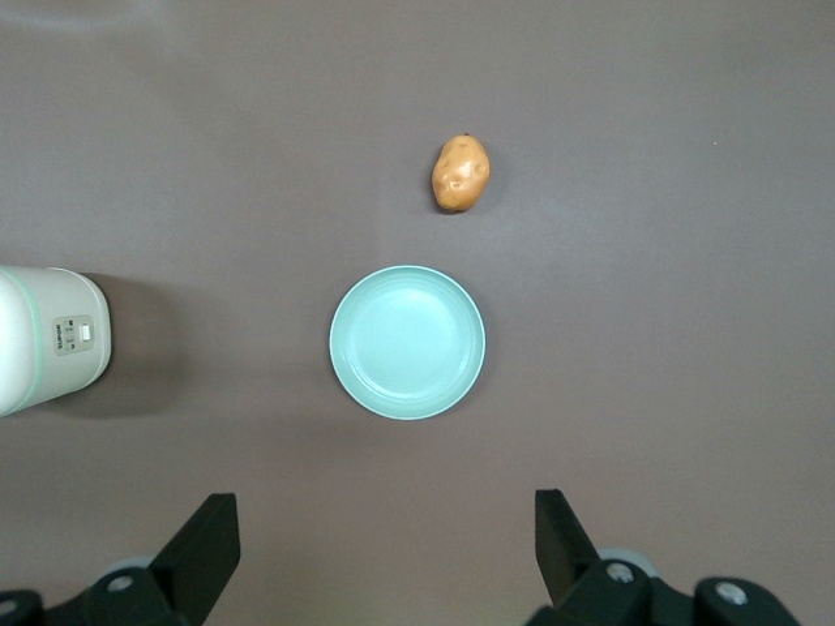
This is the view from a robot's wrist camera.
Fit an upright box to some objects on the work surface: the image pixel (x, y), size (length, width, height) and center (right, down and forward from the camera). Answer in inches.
turquoise plate: [407, 342]; [7.6, 7.6, 0.8]; [-0.5, 1.5, 25.8] in

